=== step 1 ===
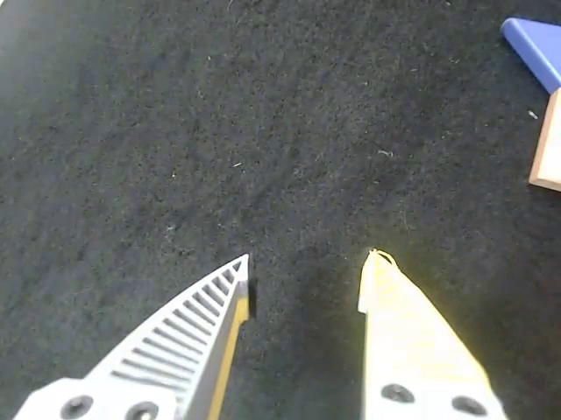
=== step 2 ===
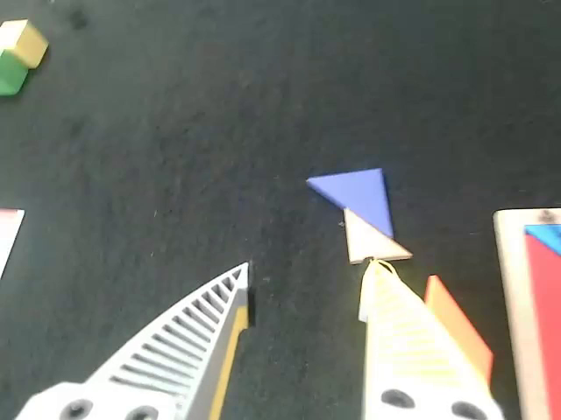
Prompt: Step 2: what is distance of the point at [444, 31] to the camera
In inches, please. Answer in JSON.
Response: {"estimate_in": 11.3}

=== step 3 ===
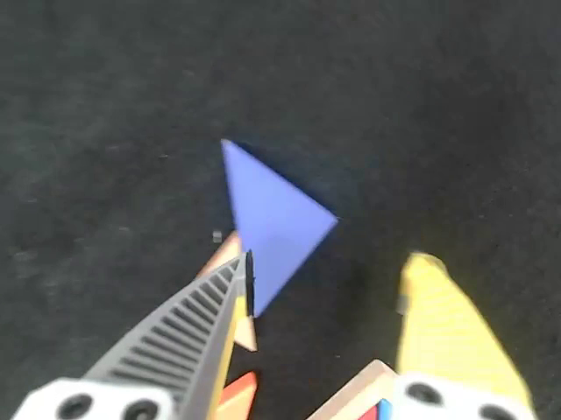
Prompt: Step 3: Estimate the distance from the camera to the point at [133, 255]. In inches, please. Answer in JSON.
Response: {"estimate_in": 5.5}

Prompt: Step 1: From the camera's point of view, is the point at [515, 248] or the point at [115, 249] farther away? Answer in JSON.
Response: {"estimate": "point at [115, 249]"}

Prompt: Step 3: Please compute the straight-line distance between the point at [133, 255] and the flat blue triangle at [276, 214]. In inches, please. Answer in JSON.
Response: {"estimate_in": 2.0}

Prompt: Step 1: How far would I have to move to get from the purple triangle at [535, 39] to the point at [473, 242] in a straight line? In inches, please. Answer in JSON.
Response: {"estimate_in": 3.0}

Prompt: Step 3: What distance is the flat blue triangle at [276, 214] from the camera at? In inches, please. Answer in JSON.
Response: {"estimate_in": 5.4}

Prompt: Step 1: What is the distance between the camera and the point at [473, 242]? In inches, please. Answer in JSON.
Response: {"estimate_in": 5.6}

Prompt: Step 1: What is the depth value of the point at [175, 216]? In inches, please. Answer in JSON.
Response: {"estimate_in": 6.4}

